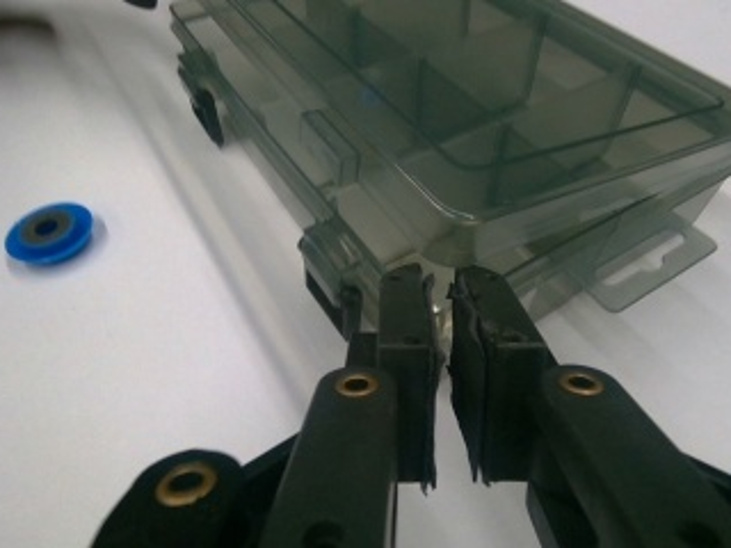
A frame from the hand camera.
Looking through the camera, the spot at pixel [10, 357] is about 159 mm away.
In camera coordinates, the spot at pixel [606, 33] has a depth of 181 mm.
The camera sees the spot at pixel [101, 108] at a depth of 244 mm.
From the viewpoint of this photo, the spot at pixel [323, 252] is 122 mm away.
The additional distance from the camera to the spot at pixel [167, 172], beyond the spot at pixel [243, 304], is 44 mm.
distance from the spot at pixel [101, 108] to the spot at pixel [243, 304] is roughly 145 mm
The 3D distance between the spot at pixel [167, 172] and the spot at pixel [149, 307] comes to 70 mm.
